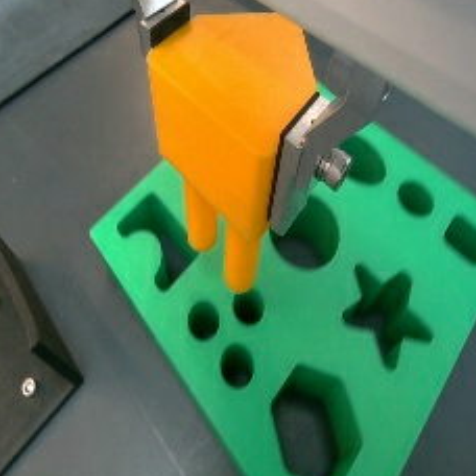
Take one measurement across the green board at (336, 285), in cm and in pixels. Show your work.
Real size ≈ 24.1 cm
Edge pixels: (186, 383), (473, 196)
Size in pixels = √((473 − 186)² + (383 − 196)²) = 343 px
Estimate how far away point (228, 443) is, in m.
0.190
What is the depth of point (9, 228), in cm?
32.6
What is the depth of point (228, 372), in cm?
24.7
